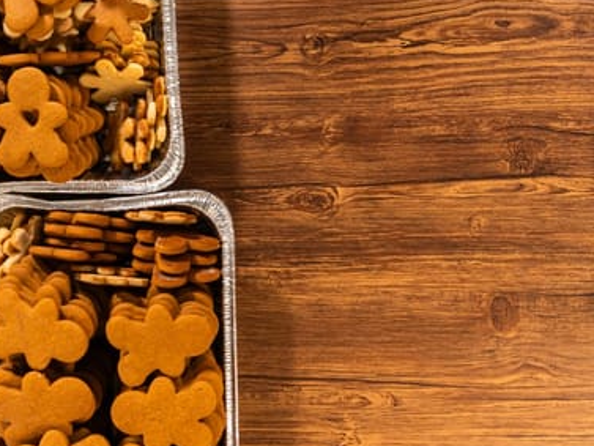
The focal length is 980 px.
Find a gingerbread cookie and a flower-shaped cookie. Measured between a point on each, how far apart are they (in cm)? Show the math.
Gingerbread cookie: pixel (38, 407), depth ~ 78.6 cm
Flower-shaped cookie: pixel (167, 416), depth ~ 79.2 cm
Gap across the image ~ 10.3 cm
Depth gap = 79.2 - 78.6 = 0.6 cm
Straight-line distance = sqrt(gap across the image**2 + depth gap**2) = sqrt(10.3**2 + 0.6**2) = 10.3 cm
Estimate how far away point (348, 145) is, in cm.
95.0
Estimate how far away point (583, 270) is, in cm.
95.7
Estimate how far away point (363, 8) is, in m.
0.946
